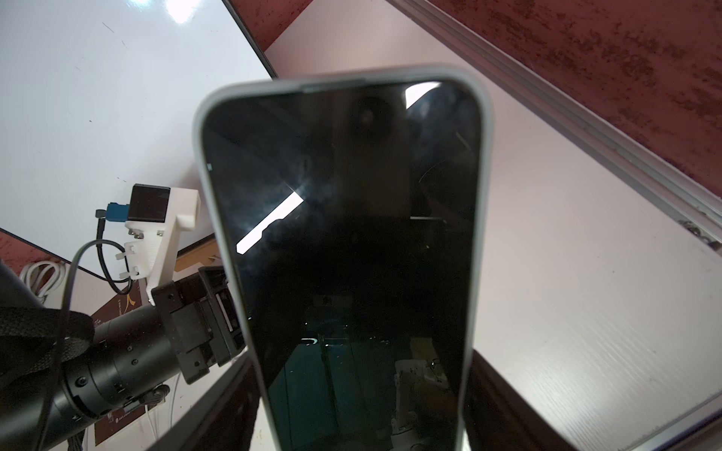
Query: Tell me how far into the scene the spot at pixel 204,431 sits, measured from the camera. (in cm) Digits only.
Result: 6.2
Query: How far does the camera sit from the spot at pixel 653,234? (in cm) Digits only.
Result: 24.2
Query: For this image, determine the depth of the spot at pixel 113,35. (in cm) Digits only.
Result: 21.1
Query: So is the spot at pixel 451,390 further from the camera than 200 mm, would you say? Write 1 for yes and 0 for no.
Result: 0
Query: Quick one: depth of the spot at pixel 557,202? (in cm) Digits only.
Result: 27.5
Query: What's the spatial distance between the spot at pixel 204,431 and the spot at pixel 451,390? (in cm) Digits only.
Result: 7.3
